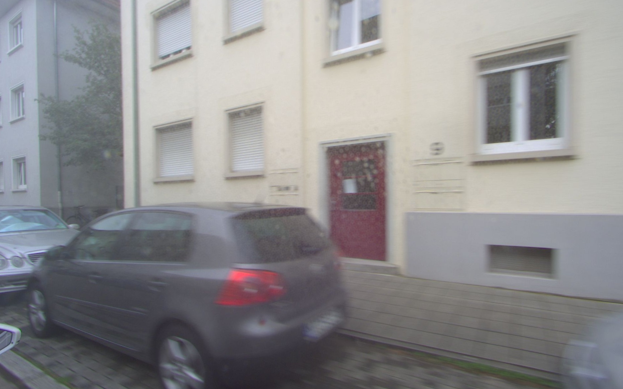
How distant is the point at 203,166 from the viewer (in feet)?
27.2

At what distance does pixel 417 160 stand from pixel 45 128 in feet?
51.4

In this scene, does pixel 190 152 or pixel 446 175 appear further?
pixel 190 152

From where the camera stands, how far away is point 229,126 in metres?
7.83

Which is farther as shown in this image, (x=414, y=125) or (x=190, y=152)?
(x=190, y=152)

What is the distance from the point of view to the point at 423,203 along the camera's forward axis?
5392 millimetres

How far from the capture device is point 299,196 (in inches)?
264

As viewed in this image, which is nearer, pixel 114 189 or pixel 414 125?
pixel 414 125

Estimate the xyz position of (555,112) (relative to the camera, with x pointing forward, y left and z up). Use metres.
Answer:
(8.02, -5.92, 1.90)

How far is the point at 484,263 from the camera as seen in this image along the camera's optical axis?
4812mm

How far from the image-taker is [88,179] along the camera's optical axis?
1527 cm

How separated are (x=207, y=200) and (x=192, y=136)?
1.84 m

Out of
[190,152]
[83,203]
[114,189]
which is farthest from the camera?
[114,189]

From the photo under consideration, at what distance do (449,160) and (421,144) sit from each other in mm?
516

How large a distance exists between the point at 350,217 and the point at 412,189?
4.65ft

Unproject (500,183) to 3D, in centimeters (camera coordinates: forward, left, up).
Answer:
(480, -276, 15)

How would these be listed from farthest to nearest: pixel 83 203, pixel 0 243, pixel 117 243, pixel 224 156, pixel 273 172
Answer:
pixel 83 203
pixel 224 156
pixel 273 172
pixel 0 243
pixel 117 243

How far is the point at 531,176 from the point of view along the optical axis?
4.60 m

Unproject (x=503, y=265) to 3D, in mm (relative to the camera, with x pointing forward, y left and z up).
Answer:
(4871, -2865, -1025)

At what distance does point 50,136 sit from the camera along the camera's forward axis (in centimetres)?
1189

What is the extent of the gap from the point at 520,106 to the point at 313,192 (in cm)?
373

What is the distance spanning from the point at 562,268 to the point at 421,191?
210cm

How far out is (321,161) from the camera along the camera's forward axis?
6585 millimetres
